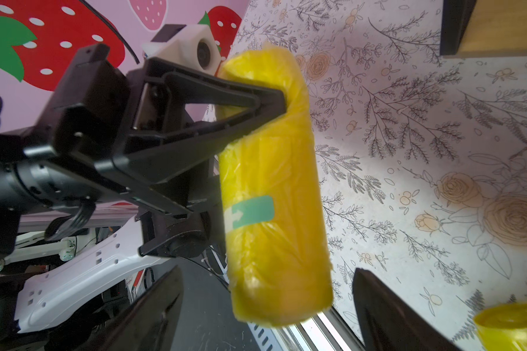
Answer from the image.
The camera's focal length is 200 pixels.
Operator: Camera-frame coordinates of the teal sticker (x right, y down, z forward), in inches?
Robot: -0.3, 0.7, 4.0
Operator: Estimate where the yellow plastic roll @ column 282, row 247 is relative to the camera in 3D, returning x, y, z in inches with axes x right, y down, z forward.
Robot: 0.3, 1.4, 3.8
